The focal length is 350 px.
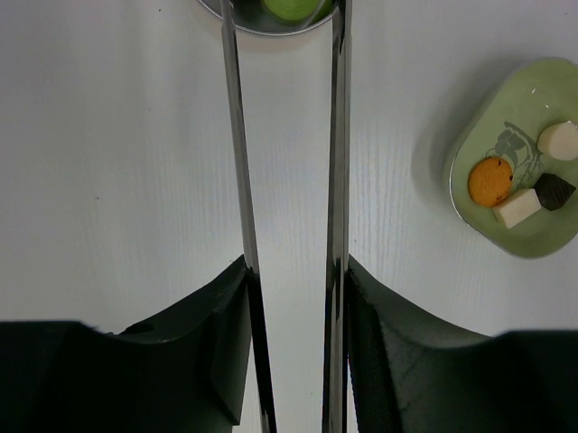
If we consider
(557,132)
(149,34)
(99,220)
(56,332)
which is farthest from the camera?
(557,132)

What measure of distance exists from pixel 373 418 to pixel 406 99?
0.257m

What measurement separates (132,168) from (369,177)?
188 millimetres

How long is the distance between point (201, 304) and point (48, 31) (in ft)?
0.823

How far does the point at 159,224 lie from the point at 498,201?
0.289m

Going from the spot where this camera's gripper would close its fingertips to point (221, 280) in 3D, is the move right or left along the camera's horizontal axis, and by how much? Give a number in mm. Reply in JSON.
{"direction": "left", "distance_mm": 24}

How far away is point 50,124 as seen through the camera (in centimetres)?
24.9

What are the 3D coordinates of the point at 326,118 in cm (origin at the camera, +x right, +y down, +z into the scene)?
(2.6, -7.8, 27.9)

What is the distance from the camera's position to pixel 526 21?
11.25 inches

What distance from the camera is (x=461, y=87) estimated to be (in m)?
0.290

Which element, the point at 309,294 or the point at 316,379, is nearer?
the point at 309,294

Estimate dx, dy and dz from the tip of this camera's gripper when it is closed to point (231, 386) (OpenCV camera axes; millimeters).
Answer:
(-19, 30, -48)

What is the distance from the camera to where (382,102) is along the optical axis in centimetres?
28.3

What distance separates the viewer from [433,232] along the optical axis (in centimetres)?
31.8

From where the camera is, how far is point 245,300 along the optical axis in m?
0.123

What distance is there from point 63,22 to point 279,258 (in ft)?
0.752

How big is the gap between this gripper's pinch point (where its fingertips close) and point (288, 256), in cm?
15.2

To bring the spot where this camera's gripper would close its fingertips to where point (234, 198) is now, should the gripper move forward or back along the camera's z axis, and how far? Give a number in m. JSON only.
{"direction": "forward", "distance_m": 0.133}

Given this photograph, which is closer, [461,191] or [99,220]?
[99,220]

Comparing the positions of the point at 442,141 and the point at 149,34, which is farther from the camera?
the point at 442,141

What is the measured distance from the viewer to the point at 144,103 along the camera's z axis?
0.839ft

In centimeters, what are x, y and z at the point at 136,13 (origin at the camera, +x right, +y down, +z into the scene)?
(-10.8, -14.1, 24.1)

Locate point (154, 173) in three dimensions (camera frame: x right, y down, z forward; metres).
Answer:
(-0.106, -0.033, 0.268)

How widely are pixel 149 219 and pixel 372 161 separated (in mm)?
186

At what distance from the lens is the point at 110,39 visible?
0.243 metres

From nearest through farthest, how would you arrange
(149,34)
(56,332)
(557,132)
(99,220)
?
(56,332)
(149,34)
(99,220)
(557,132)

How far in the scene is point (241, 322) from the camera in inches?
4.56
